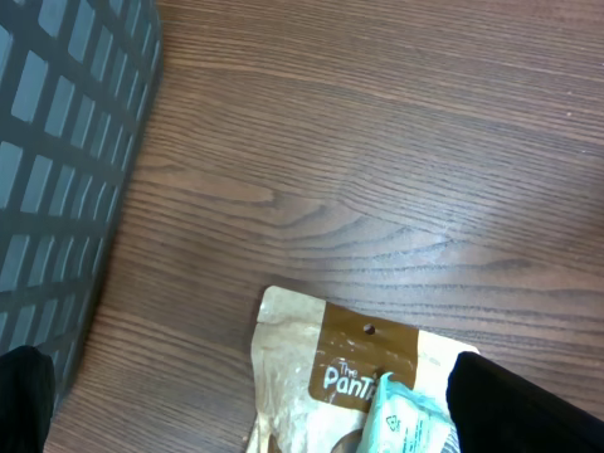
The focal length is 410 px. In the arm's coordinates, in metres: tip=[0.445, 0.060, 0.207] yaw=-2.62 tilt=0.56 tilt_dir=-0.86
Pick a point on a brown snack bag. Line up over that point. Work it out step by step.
Brown snack bag: pixel (326, 347)
Where the gripper would land: (275, 301)
Gap right in the image ≈ 0.035 m
Gap up in the image ≈ -0.028 m
Image right, in the arm's axes = (cos(yaw), sin(yaw)) = (cos(-2.62), sin(-2.62)) = (-0.867, -0.498)
Image up, in the arm's axes = (-sin(yaw), cos(yaw)) = (0.498, -0.867)
Move = gap right × image right + gap up × image up = 0.035 × (-0.867, -0.498) + (-0.028) × (0.498, -0.867) = (-0.044, 0.007) m
New position = tip + move = (0.445, 0.060) + (-0.044, 0.007) = (0.401, 0.067) m
Length of the move = √((-0.044)² + 0.007²) = 0.045 m
Lined up already (within 0.02 m)? 0.045 ≥ 0.02, so no
